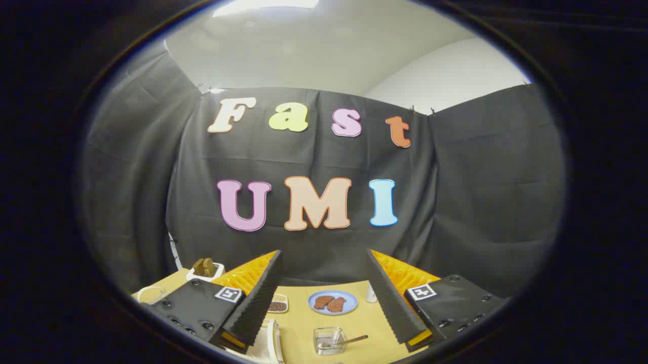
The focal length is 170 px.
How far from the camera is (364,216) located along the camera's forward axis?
3.050ft

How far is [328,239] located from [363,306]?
469 millimetres

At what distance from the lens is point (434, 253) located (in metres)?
0.876

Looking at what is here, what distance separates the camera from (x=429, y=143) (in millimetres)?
1055

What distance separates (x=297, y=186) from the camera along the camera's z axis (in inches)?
35.53

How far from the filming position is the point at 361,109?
1.086 m

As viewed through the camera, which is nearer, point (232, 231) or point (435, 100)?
point (232, 231)

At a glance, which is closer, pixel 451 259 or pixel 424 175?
pixel 451 259

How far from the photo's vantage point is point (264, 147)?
904 mm

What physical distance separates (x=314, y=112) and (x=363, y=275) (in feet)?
3.991

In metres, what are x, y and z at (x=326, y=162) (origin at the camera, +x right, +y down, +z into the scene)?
(-0.002, -0.176, 0.966)

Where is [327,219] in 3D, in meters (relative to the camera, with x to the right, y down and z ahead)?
(0.004, 0.193, 0.898)

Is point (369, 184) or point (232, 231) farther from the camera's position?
point (369, 184)

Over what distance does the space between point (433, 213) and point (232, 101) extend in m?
1.688

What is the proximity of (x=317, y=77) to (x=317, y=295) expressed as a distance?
2770mm

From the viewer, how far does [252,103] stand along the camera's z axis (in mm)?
917

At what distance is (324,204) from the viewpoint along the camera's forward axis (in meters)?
0.910
